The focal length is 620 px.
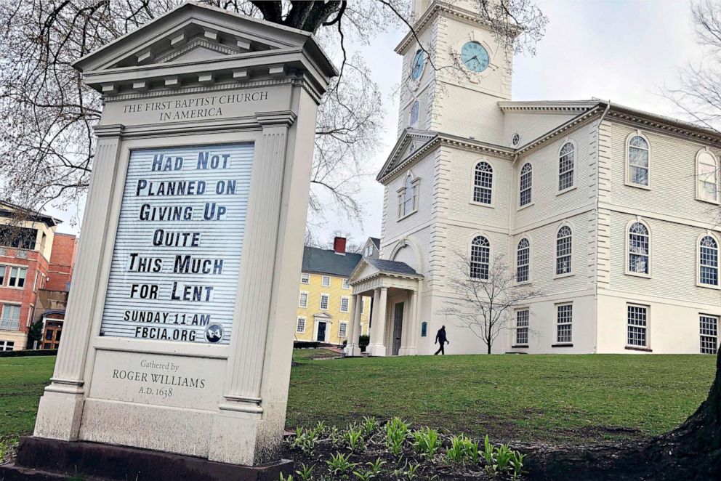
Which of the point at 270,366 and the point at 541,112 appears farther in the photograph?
the point at 541,112

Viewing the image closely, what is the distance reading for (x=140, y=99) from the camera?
6.91 meters

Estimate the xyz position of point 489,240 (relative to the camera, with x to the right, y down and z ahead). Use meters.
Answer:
(6.36, 0.02, 30.39)

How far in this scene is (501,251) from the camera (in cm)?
3028

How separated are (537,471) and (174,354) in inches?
139

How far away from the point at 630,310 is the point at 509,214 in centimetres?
819

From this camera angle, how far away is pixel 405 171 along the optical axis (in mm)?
35094

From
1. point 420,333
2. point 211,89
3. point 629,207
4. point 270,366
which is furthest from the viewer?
point 420,333

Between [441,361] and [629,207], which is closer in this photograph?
[441,361]

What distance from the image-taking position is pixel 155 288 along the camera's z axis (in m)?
6.38

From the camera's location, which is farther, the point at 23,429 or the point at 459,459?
the point at 23,429

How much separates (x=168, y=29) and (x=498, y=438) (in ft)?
19.1

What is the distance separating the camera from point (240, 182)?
6316 mm

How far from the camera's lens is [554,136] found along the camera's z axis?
28.0 m

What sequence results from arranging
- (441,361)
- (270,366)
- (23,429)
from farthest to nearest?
(441,361)
(23,429)
(270,366)

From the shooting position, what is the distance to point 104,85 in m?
6.93

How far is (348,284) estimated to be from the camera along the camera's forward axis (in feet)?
116

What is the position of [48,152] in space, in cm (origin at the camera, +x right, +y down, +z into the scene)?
(-705, -199, 1392)

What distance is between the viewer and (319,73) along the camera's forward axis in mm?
6391

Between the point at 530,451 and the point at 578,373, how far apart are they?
834 cm

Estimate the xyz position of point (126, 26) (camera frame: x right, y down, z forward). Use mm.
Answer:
(-5066, -4641, 13367)

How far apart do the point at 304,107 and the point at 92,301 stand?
299 centimetres

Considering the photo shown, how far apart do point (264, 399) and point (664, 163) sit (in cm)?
2518
